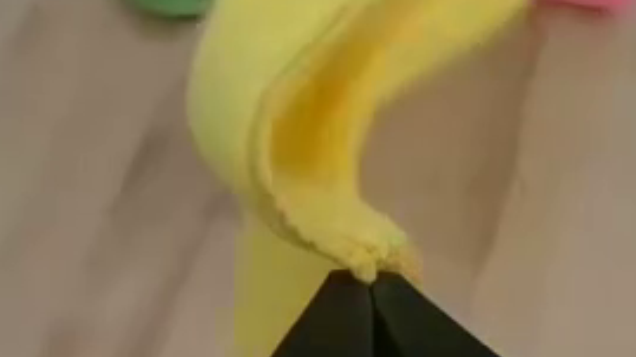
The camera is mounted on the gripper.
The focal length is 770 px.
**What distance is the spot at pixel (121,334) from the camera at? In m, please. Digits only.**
0.361

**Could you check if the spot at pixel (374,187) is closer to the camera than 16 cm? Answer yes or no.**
No

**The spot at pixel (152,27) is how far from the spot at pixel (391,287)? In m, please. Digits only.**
0.355

